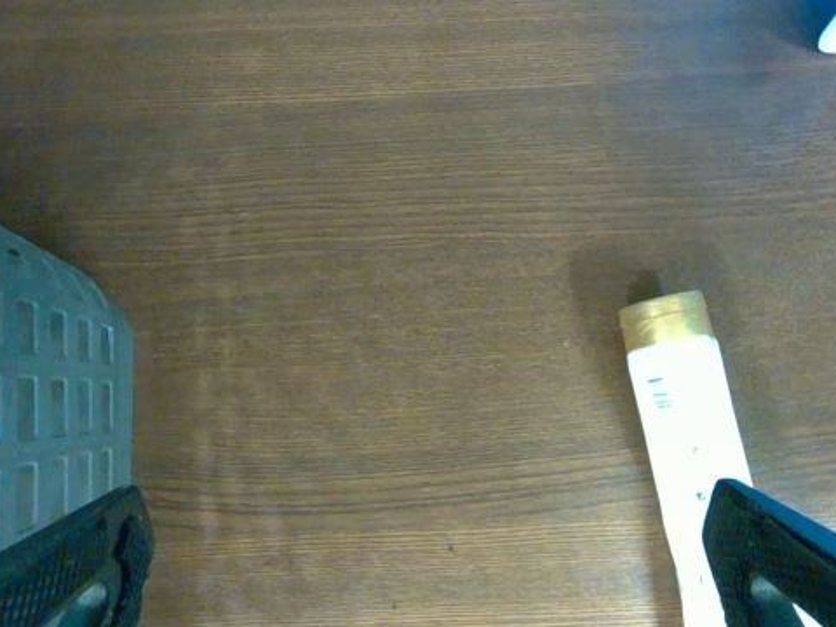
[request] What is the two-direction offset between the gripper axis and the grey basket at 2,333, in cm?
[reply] Left 16.9cm, down 3.1cm
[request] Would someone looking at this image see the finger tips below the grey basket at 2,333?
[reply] Yes
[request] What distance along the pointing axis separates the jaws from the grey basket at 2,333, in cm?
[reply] 12.4cm
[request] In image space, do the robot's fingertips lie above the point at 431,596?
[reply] Yes
